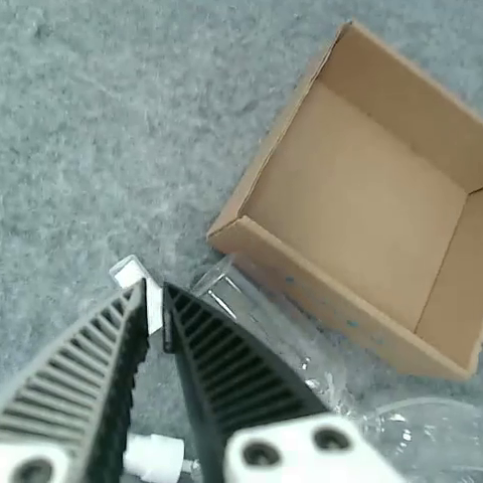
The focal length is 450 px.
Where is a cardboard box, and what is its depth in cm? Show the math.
Position in the image: (376, 196)
Endpoints: (323, 320), (468, 110)
Size in pixels = √((468 - 323)² + (320 - 110)²) = 255 px
True size ≈ 16.2 cm
Depth = focal length · true size / size in pixels = 450 · 16.2 / 255 = 28.6 cm
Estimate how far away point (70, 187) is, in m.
0.256
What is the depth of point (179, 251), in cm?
26.3
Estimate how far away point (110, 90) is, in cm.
28.1
